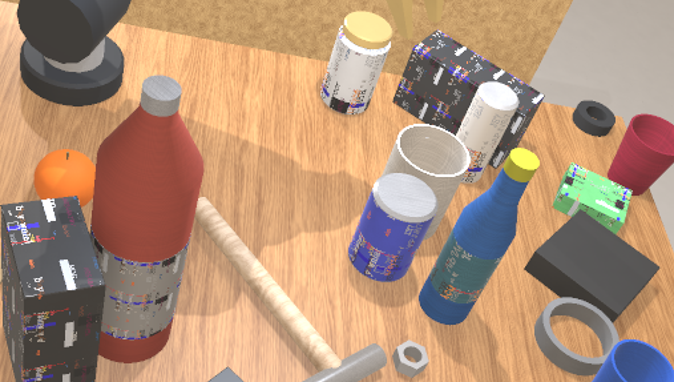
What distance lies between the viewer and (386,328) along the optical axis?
983 mm

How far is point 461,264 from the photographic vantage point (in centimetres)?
94.4

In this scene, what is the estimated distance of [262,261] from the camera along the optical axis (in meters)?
1.004

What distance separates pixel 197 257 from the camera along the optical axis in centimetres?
98.4

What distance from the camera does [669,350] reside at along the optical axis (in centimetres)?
107.0

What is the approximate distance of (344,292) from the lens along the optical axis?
3.294 ft

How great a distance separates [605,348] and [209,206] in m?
0.482

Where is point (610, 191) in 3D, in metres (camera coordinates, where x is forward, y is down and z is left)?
(1.210, 0.000, -0.364)

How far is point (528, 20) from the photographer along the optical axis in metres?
1.692

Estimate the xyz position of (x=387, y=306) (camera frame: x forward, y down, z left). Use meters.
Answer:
(1.005, 0.130, -0.057)

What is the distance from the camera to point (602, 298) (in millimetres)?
1051

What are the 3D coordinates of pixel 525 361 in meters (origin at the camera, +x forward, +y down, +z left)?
(1.001, 0.190, -0.210)

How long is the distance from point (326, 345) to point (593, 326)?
343mm

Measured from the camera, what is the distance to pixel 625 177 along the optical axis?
49.02 inches
